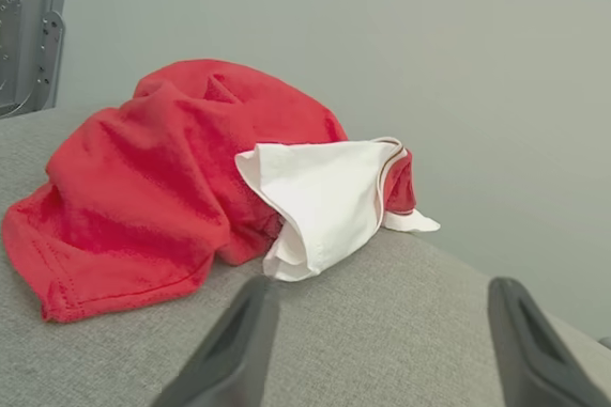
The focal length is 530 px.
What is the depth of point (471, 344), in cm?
35.1
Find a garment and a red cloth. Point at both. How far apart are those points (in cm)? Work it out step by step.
Garment: pixel (317, 182), depth ~ 31.7 cm
Red cloth: pixel (146, 208), depth ~ 27.0 cm
Gap across the image ~ 8.7 cm
Depth gap = 31.7 - 27.0 = 4.7 cm
Straight-line distance = sqrt(gap across the image**2 + depth gap**2) = sqrt(8.7**2 + 4.7**2) = 9.9 cm
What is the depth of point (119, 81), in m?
0.803
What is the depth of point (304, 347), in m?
0.281
